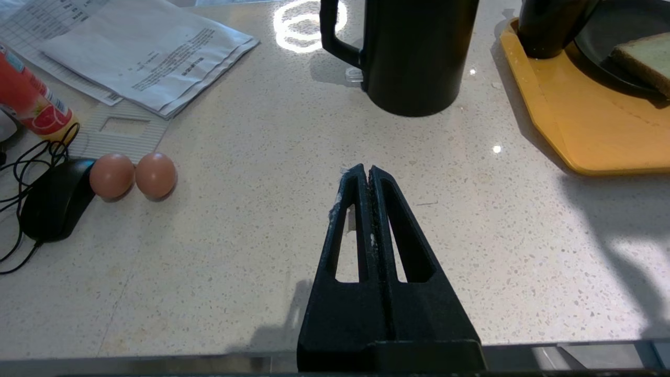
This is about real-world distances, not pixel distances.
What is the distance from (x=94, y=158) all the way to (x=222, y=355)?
0.313 meters

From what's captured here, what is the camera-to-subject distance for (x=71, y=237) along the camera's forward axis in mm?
392

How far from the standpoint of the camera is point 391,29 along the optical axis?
0.368m

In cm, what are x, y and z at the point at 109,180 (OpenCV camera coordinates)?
(-26.2, -1.5, 39.3)

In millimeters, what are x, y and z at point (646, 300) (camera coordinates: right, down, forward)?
(295, 101, 319)

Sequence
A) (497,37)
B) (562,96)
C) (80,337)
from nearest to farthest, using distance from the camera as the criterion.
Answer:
1. (80,337)
2. (562,96)
3. (497,37)

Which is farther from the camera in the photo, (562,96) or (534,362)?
(562,96)

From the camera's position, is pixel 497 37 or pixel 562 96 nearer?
pixel 562 96

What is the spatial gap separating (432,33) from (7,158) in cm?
56.9

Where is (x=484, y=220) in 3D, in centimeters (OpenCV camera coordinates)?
(16.3, 2.9, 37.1)

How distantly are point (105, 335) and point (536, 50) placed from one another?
2.080 ft

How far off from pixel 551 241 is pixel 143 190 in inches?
17.75

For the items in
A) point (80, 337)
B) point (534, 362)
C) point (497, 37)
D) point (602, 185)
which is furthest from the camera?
point (497, 37)

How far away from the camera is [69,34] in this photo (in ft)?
1.874

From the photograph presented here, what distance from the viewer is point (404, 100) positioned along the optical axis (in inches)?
17.14

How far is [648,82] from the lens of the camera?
429 millimetres

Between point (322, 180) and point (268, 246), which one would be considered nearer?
point (268, 246)

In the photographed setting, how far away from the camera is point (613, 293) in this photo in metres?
0.323

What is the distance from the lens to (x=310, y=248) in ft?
1.204

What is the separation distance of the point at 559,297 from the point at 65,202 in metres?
0.542

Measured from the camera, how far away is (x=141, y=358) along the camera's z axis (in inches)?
12.60

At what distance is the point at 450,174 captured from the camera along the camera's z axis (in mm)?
405

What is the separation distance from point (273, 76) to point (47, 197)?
326 mm
